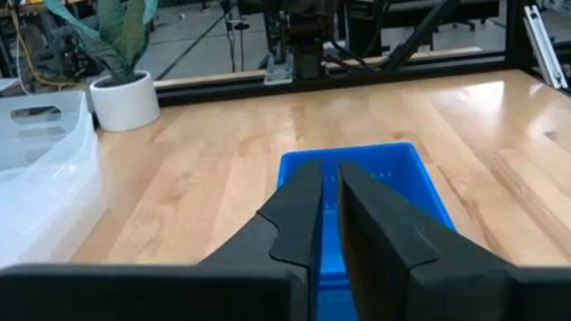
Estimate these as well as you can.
Query: The blue basket @ x=391, y=162 closer than 400 millimeters to the fingertips?
[a] Yes
[b] No
Result: a
